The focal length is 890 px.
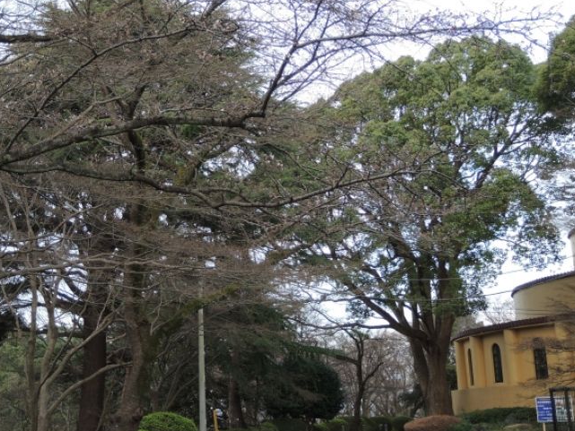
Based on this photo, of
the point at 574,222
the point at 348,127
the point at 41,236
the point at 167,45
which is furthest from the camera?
the point at 574,222

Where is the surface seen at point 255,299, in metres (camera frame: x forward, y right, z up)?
(18.35, -0.67, -1.72)

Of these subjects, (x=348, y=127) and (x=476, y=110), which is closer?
(x=348, y=127)

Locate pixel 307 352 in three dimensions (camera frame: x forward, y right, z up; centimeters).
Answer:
(3755, 80, -568)

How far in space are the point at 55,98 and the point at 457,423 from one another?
26712mm

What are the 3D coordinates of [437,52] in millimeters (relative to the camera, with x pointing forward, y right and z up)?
(8053, 1335, 1461)

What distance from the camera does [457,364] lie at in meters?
48.3

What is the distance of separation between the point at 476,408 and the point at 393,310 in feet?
34.5

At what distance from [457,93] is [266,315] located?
10.0 metres

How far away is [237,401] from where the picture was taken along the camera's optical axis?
37334mm

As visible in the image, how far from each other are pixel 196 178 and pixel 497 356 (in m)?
31.6

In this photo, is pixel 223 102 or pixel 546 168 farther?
pixel 546 168

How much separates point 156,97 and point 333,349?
4011cm

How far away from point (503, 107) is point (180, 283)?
56.1 feet

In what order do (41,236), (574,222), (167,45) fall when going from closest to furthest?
(167,45)
(41,236)
(574,222)

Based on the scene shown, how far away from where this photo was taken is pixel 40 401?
2353 centimetres

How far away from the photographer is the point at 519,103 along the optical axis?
99.0 ft

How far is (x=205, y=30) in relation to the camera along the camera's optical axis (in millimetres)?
7280

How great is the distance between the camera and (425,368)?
37.4 m

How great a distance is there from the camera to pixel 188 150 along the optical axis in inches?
447

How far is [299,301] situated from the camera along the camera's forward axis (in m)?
18.2

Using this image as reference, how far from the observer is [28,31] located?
858 cm
